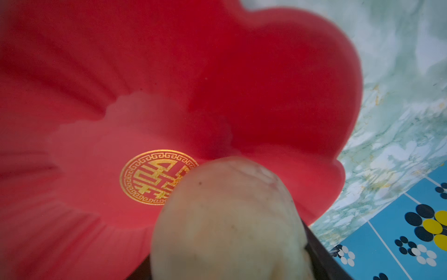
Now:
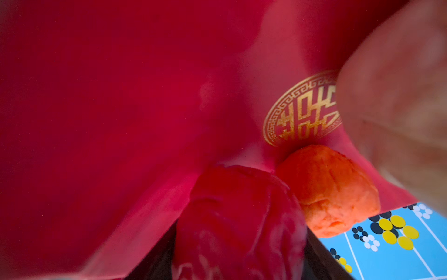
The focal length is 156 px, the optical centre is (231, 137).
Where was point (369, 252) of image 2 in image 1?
[425, 269]
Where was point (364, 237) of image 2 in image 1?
[413, 250]
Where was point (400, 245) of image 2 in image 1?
out of view
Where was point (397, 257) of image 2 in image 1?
out of view
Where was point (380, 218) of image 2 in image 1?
[422, 218]
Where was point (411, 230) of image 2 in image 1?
out of view
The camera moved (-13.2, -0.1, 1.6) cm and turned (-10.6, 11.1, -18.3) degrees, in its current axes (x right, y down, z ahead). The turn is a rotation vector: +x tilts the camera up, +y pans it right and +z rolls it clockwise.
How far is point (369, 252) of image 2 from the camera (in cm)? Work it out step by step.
Match in image 1: (425, 269)
Lens distortion: small, but non-square pixels can throw off triangulation
Estimated depth ≈ 43.4 cm
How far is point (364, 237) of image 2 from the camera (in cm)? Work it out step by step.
Match in image 1: (413, 250)
Lens distortion: small, but non-square pixels can throw off triangulation
Estimated depth ≈ 44.8 cm
